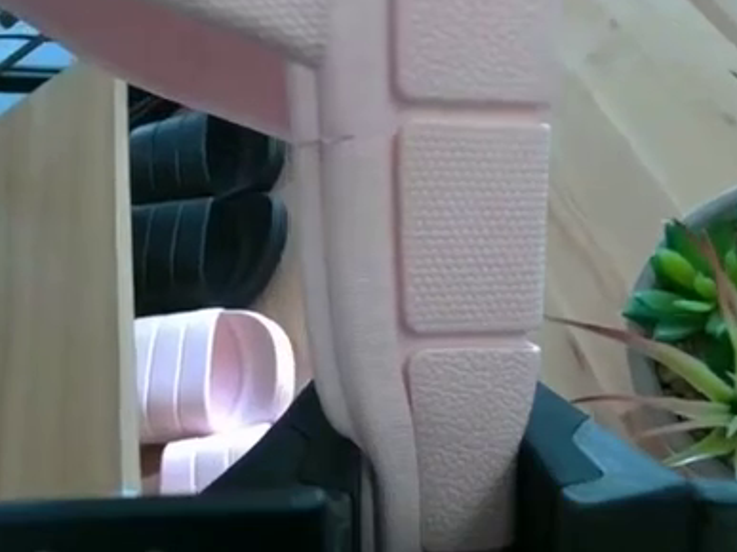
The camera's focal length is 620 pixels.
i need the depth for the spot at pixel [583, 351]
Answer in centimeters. 37.0 centimeters
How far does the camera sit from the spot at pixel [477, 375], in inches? 2.8 inches
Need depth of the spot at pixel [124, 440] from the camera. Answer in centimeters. 30.8 centimeters
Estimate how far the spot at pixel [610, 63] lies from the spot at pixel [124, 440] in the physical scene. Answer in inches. 15.6 inches
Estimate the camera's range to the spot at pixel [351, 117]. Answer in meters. 0.065 meters
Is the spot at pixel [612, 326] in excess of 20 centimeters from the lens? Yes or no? yes
